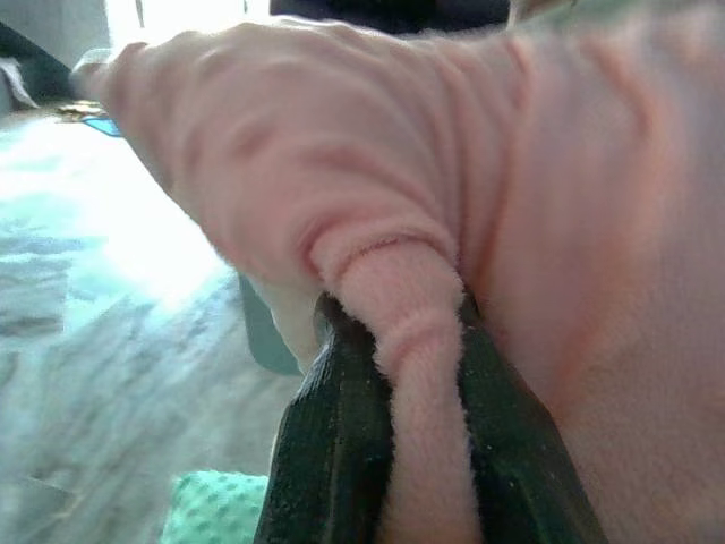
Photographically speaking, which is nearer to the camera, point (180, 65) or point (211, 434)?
point (180, 65)

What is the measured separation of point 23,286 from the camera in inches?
44.17

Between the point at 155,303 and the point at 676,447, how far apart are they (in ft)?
3.946

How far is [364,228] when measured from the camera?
0.070m

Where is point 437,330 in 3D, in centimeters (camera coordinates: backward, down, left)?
(-6.2, 0.8, -1.0)

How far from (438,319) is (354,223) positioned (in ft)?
0.067

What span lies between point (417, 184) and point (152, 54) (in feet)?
0.284

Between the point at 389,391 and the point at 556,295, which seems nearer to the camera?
the point at 389,391

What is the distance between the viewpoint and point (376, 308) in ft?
0.209

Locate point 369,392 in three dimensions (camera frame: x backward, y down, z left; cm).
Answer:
(-5.9, 1.5, -0.1)

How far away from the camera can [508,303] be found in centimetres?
8.5

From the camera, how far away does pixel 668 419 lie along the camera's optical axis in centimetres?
7.2

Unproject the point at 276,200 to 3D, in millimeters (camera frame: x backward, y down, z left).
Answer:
(-83, -13, 16)

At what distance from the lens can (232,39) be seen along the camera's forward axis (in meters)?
0.115

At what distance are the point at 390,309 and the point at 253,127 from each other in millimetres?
53

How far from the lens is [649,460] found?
70 mm

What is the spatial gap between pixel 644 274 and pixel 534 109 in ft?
0.177

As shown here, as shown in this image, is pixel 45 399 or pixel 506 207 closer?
pixel 506 207

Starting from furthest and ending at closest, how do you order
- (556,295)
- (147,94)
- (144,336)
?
(144,336) → (147,94) → (556,295)

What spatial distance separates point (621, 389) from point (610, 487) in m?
0.015

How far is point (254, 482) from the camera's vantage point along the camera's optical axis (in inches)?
13.49

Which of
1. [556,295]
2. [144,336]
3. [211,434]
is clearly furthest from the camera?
[144,336]

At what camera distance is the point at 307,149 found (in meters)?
0.084
